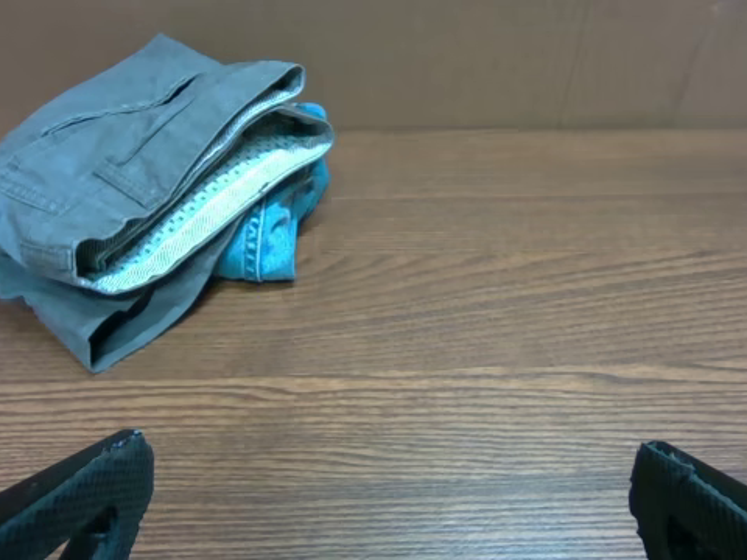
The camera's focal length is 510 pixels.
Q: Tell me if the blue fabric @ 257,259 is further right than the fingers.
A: no
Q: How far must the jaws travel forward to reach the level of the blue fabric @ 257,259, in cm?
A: 26.0 cm forward.
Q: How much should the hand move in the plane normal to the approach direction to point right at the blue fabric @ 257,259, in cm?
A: 9.9 cm left and 7.2 cm down.
